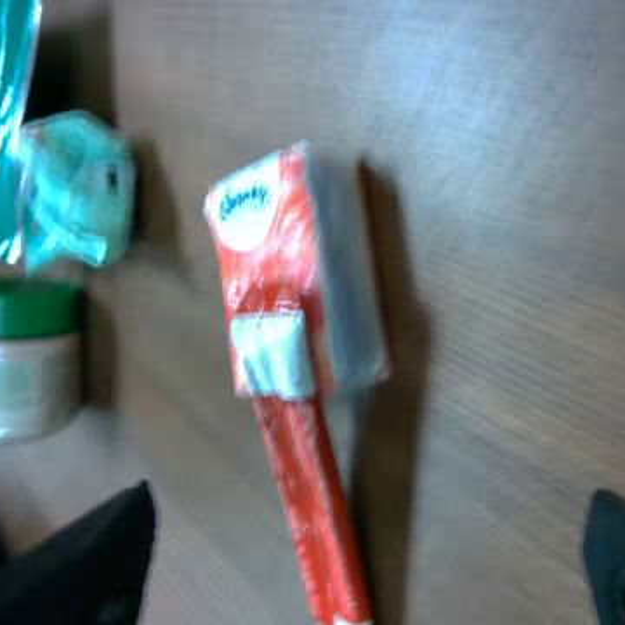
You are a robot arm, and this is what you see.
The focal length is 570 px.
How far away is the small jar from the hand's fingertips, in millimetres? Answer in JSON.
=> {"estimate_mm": 272}
